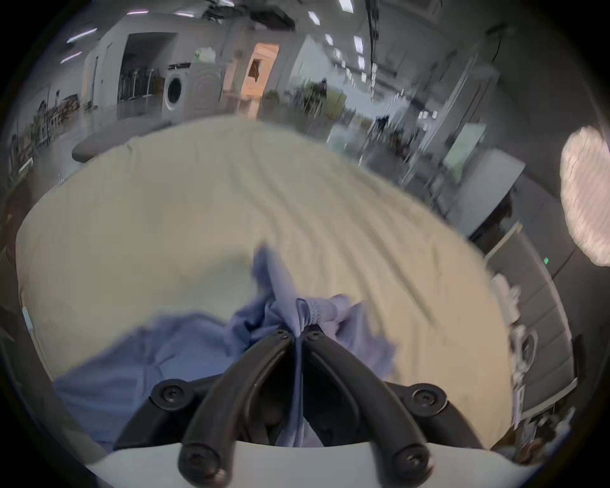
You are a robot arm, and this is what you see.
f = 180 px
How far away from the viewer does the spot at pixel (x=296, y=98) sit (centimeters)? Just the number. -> 474.7
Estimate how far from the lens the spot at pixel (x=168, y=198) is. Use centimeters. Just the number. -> 24.6
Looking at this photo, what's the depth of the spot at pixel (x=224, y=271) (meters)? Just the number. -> 0.208
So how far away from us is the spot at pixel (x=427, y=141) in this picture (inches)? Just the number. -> 165.1
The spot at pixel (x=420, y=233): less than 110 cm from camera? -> Yes.
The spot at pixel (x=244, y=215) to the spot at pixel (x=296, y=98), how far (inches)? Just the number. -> 260.3
